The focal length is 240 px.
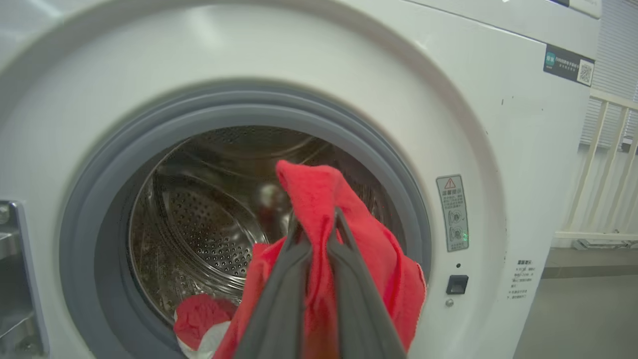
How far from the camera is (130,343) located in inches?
9.96

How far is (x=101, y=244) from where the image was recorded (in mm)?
236

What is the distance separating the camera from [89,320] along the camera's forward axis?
230mm

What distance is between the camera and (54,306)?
0.224 metres

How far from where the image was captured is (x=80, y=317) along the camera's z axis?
229 millimetres

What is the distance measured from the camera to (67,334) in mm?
231

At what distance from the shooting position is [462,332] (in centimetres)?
25.7

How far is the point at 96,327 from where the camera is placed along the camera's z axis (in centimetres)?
23.3

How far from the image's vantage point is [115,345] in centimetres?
24.2
